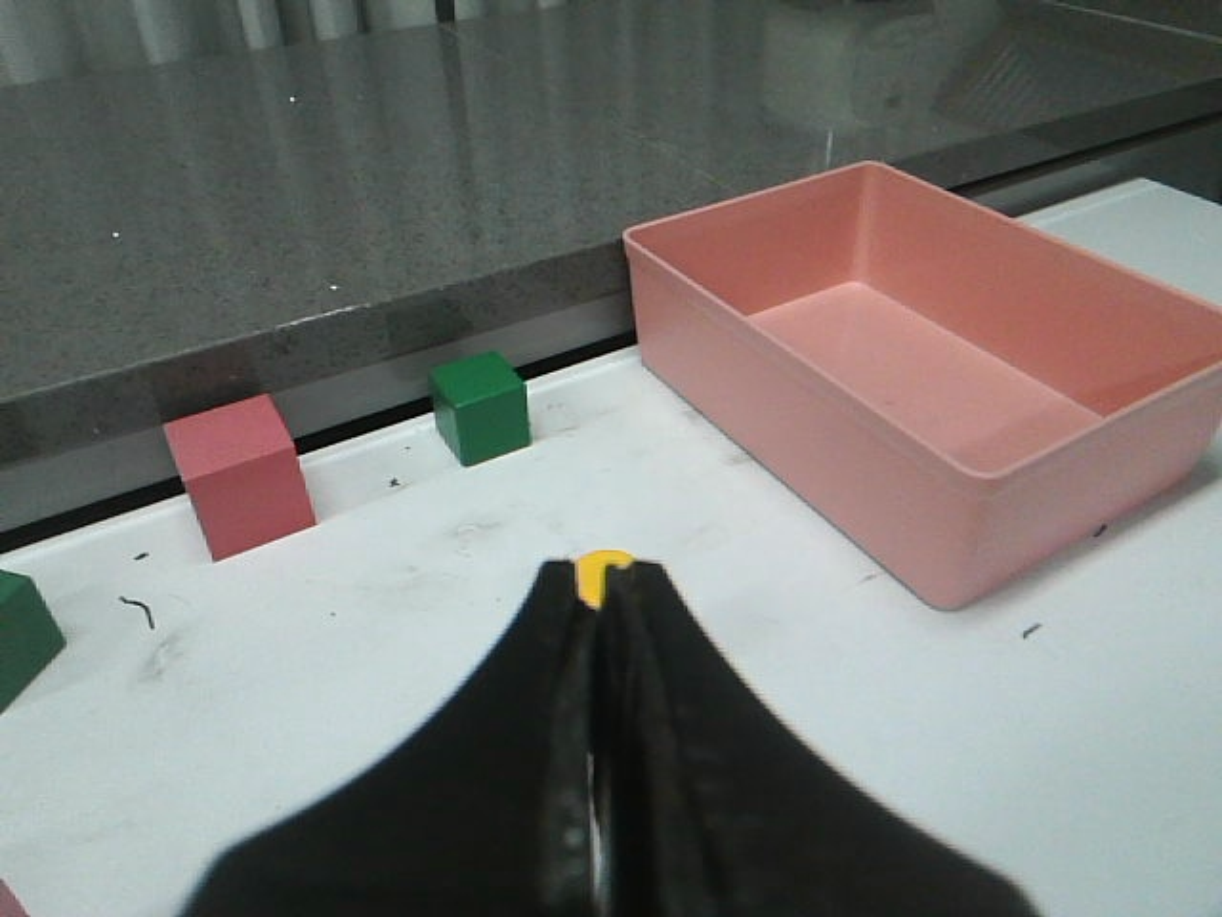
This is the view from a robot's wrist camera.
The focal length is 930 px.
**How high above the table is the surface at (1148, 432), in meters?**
about 0.069 metres

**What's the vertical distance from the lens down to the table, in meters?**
about 0.369 metres

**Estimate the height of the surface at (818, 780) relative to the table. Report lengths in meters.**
about 0.304 metres

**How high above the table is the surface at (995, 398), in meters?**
about 0.000 metres

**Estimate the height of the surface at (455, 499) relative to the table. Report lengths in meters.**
about 0.000 metres

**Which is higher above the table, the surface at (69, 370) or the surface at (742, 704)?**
the surface at (742, 704)

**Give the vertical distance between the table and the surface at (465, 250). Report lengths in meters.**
about 0.094 metres

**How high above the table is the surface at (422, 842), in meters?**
about 0.313 metres

